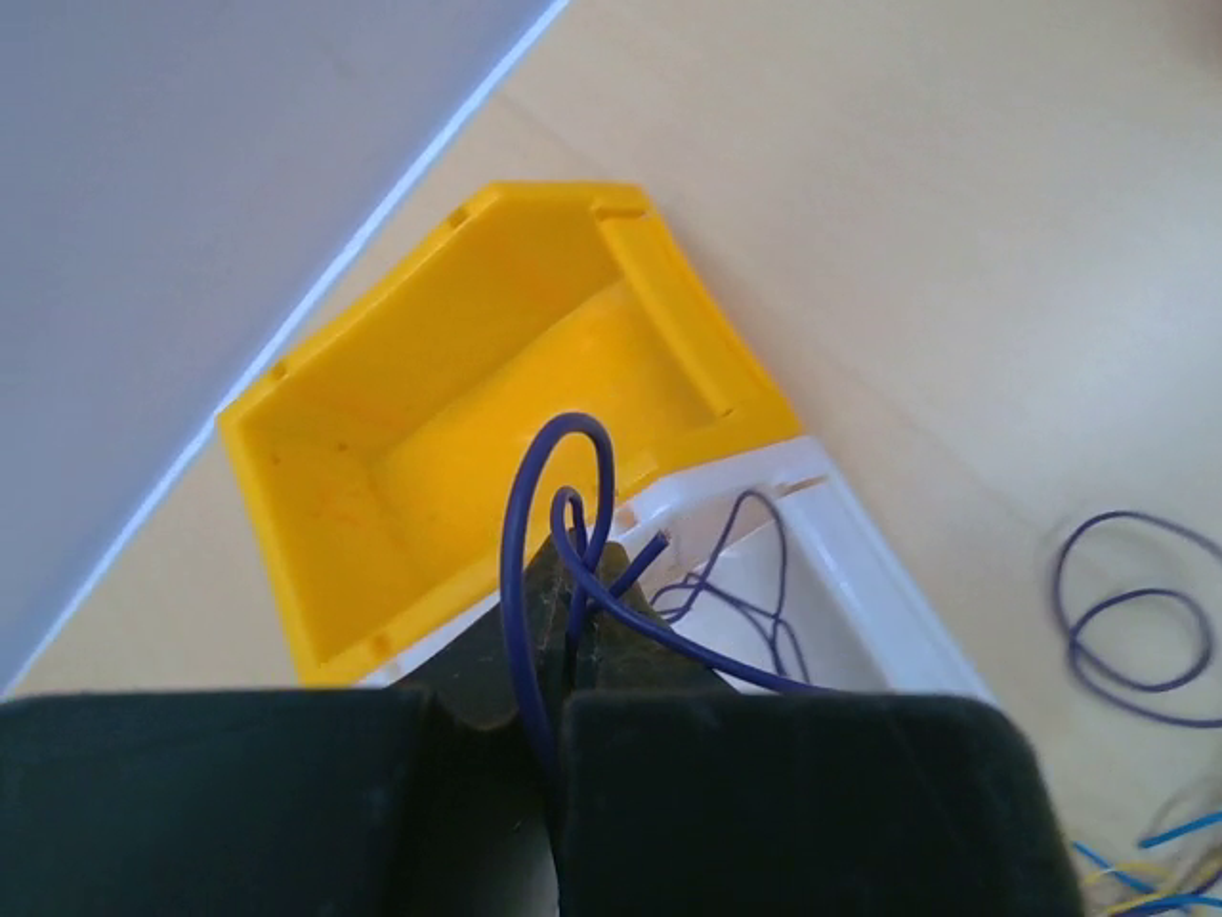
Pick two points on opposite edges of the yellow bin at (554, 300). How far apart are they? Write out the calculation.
True size ~ 18.2 cm
Edges: (255, 527), (698, 279)
Size in pixels = sqrt((698 - 255)**2 + (527 - 279)**2) = 508 px
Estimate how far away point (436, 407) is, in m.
0.337
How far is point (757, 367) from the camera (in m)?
0.253
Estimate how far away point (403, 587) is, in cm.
30.4
